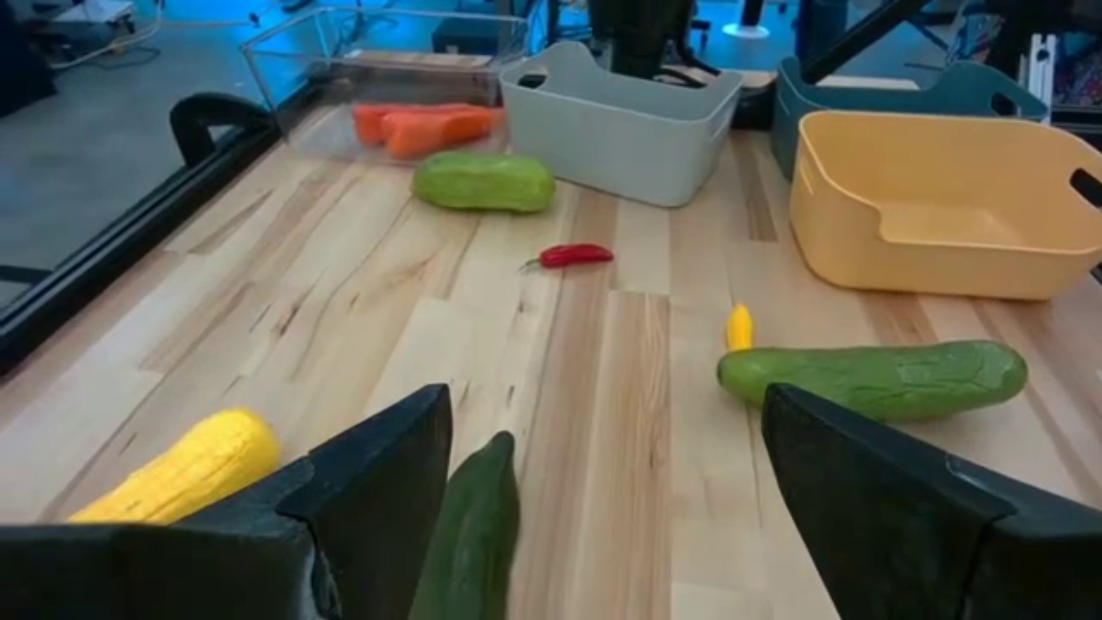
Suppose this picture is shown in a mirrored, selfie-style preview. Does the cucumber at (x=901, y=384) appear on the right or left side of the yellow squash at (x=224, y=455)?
Left

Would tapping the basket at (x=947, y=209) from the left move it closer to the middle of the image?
No

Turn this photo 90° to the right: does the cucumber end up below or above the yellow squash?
Below

